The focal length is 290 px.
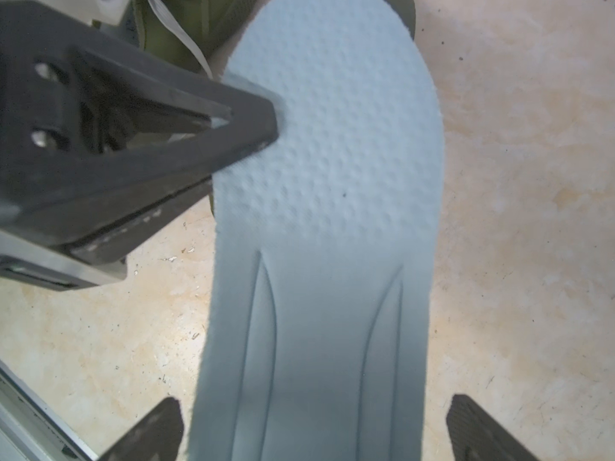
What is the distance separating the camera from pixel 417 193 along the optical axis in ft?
0.29

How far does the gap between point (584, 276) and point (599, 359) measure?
0.06 meters

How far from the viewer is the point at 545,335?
0.23 meters

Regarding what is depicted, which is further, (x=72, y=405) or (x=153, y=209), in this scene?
(x=72, y=405)

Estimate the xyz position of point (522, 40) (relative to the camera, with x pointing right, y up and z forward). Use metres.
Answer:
(0.197, 0.162, 0.259)

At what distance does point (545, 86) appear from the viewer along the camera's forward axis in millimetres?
250

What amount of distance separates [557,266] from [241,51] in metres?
0.28

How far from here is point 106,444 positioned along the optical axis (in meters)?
0.29

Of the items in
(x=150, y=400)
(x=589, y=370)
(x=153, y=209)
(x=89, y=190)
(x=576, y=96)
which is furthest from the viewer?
(x=150, y=400)

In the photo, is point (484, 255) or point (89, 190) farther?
point (484, 255)

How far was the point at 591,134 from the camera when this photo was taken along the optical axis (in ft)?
0.78

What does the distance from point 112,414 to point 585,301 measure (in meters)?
0.44

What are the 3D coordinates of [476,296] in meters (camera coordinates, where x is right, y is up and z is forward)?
(0.145, -0.053, 0.240)

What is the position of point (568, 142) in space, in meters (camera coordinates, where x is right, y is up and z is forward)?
(0.225, 0.071, 0.241)

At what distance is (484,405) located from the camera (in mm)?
229

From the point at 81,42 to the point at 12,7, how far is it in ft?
0.05

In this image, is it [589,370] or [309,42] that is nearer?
[309,42]

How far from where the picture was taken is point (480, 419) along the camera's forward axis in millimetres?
76

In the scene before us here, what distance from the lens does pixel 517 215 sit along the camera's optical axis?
0.24 metres

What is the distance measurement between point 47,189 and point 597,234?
0.34m

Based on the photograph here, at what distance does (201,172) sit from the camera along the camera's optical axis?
0.286 feet

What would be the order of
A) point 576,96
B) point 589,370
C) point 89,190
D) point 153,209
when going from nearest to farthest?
1. point 89,190
2. point 153,209
3. point 589,370
4. point 576,96

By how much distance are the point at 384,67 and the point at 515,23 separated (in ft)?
0.88
